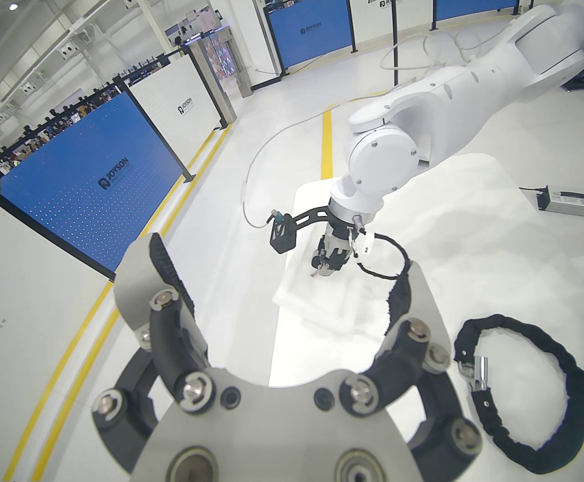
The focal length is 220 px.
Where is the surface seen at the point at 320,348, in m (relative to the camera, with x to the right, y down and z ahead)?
(0.083, 0.211, 0.439)

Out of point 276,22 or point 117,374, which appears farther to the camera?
point 276,22

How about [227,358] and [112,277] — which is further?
[112,277]

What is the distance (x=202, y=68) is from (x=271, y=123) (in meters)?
1.388

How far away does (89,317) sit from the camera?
1.832m

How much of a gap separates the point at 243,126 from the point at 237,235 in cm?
236.6

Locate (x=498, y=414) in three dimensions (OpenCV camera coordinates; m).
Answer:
(0.331, 0.255, 0.290)

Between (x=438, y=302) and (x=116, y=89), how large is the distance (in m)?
2.935

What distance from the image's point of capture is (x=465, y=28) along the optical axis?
3.009 metres

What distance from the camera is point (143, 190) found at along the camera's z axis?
7.311 feet

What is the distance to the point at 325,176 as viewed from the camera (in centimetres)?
183.5

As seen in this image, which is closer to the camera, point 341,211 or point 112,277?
point 341,211

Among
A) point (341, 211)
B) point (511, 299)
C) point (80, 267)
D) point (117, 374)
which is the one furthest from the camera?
point (80, 267)

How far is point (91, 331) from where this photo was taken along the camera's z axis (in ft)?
5.627

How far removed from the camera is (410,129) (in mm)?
241

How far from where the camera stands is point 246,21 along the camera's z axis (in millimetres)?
3693

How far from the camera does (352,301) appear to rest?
1.533 feet

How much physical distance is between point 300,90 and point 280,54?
149.9cm

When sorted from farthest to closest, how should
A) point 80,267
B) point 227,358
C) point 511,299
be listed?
point 80,267
point 227,358
point 511,299

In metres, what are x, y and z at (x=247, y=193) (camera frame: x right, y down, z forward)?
(-0.310, -0.494, 2.107)

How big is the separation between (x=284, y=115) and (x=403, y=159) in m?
3.300

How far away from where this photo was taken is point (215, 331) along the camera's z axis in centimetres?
128.8

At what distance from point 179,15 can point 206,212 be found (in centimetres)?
454.6
